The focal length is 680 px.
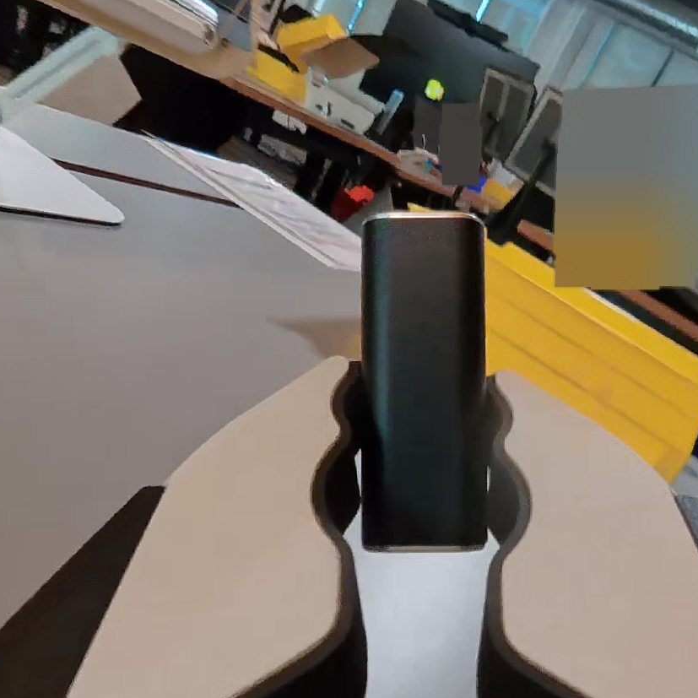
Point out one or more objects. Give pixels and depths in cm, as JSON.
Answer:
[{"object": "black switch", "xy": [421, 378], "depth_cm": 11.4}]

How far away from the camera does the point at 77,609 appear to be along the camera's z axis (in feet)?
0.257

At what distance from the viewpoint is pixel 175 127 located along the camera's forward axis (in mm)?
2862

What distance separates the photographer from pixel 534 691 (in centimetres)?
6.4

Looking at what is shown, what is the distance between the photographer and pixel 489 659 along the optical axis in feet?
0.225

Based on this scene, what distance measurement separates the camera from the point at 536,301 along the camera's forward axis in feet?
1.696

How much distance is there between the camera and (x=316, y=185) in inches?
145.96

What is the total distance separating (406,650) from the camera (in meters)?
0.236
